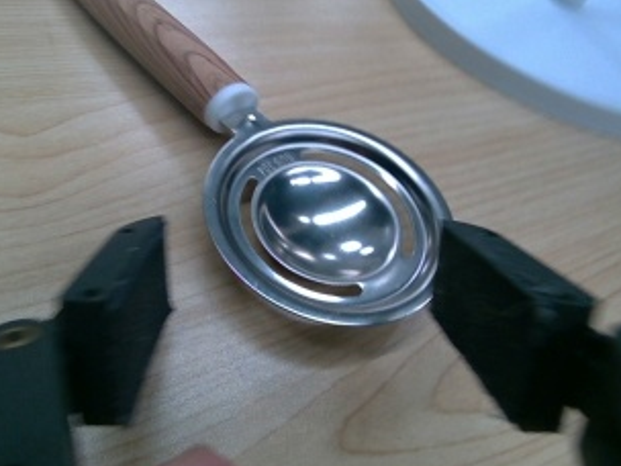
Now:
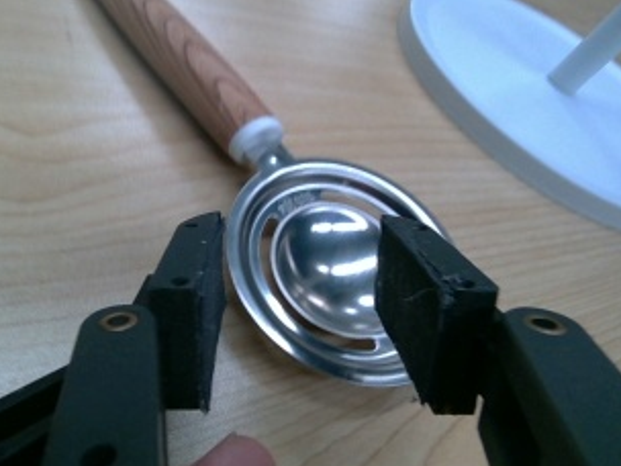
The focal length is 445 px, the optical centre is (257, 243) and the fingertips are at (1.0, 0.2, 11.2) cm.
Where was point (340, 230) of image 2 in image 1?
[320, 183]
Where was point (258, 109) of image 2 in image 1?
[230, 76]
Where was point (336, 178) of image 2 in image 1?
[314, 137]
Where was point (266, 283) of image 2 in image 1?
[250, 244]
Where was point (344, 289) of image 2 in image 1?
[325, 237]
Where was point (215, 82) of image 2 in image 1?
[186, 57]
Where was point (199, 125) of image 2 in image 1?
[178, 102]
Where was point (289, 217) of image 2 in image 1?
[268, 178]
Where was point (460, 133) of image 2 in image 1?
[455, 69]
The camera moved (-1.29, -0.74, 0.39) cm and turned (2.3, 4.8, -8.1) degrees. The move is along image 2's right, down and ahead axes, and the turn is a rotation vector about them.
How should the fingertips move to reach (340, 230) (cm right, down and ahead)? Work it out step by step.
Match in image 1: (320, 183)
Lens distortion: small
Without the rotation = (320, 183) rotated by (-2.3, -4.8, 8.1) degrees = (289, 208)
Disparity in x = 289 − 340 = -51 px
Pixels from centre = 289 − 257 = 32 px
Depth = (focal length × move right − pixels from centre × move ahead) / disparity = (445 × (-1.29) − 32 × 0.39) / (-51) = (-574.05 − 12.48) / (-51) = -586.53 / (-51) = 11.5 cm
Right of the camera = (x − centre x) × depth / focal length = (340 − 257) × 11.5 / 445 = 2.1 cm
Down from the camera = (y − centre y) × depth / focal length = (230 − 243) × 11.5 / 445 = -0.3 cm
From the fingertips = (right, down, depth) − fingertips = (2.1, -0.3, 11.5) − (1.0, 0.2, 11.2) = (1.1, -0.5, 0.3) cm
Between the fingers? yes
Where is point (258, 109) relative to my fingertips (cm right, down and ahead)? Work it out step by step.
Match in image 1: (230, 76)
Lens distortion: small
Without the rotation = (230, 76) rotated by (-2.3, -4.8, 8.1) degrees = (216, 90)
Disparity in x = 216 − 258 = -42 px
Pixels from centre = 216 − 257 = -41 px
Depth = (focal length × move right − pixels from centre × move ahead) / disparity = (445 × (-1.29) − (-41) × 0.39) / (-42) = (-574.05 − (-15.99)) / (-42) = -558.06 / (-42) = 13.3 cm
Right of the camera = (x − centre x) × depth / focal length = (258 − 257) × 13.3 / 445 = 0.0 cm
Down from the camera = (y − centre y) × depth / focal length = (109 − 243) × 13.3 / 445 = -4.0 cm
From the fingertips = (right, down, depth) − fingertips = (0.0, -4.0, 13.3) − (1.0, 0.2, 11.2) = (-1.0, -4.2, 2.1) cm
Between the fingers? no
